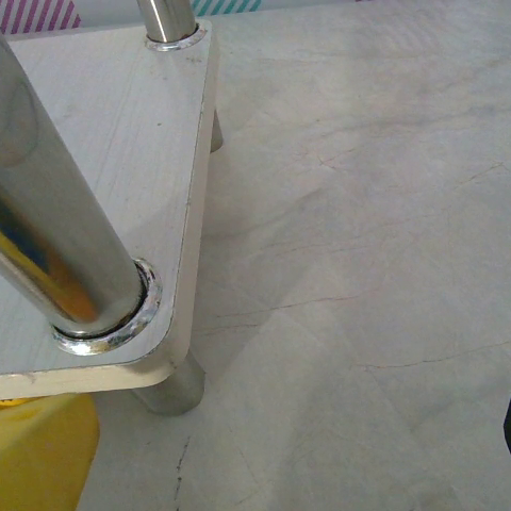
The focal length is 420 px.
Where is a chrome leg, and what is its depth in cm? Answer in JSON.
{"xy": [178, 394], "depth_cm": 14.9}
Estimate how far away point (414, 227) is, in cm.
20.6
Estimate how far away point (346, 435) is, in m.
0.15
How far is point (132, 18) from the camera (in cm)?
39.6
